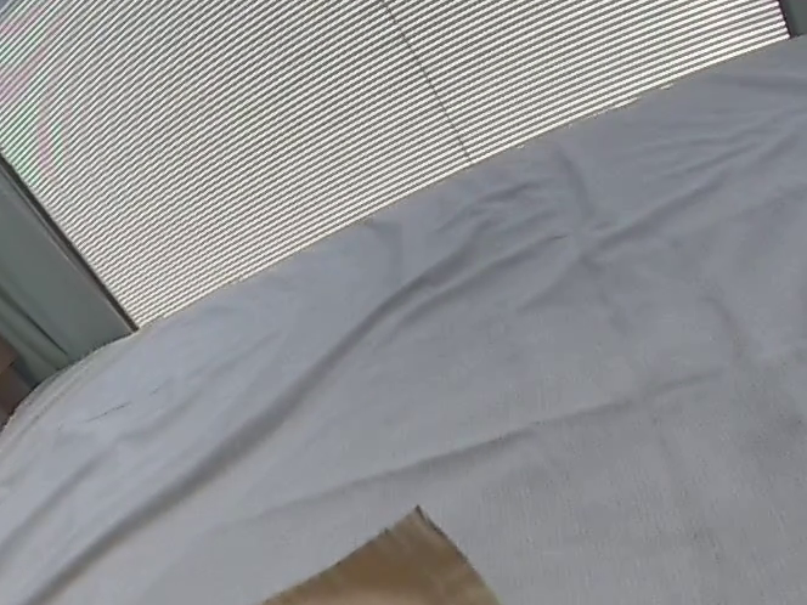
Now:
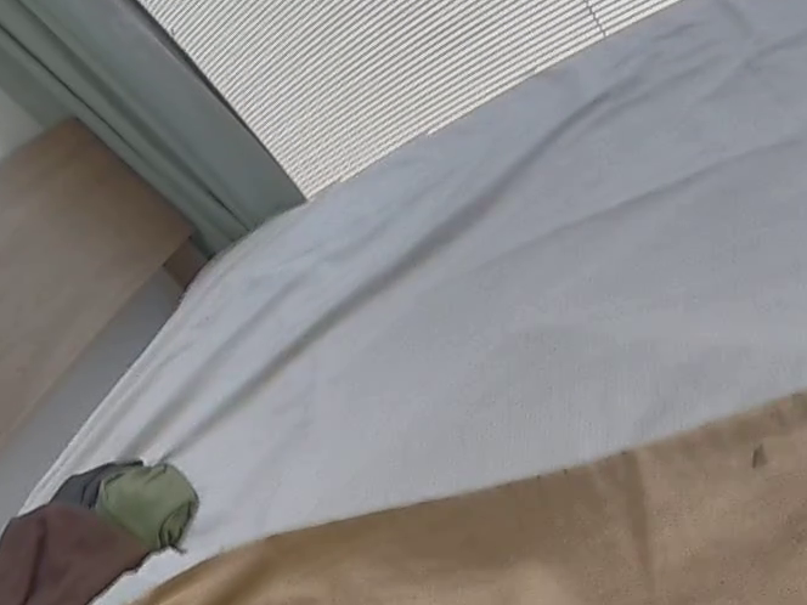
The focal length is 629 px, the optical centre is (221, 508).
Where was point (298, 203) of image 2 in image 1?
[124, 335]
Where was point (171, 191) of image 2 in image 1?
out of view
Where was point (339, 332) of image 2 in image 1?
[119, 561]
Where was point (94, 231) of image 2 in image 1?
out of view
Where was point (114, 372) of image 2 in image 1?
out of view
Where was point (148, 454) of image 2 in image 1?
out of view
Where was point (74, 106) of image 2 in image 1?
out of view
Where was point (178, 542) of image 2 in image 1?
out of view
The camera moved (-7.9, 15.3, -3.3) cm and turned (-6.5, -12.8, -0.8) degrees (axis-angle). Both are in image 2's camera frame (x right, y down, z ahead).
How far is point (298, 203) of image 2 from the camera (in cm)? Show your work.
Match in image 1: (124, 335)
Lens distortion: too large to triangulate
Depth ≈ 125.7 cm
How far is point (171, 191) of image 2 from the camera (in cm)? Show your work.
Match in image 1: out of view, so can't triangulate
Depth ≈ 130.6 cm
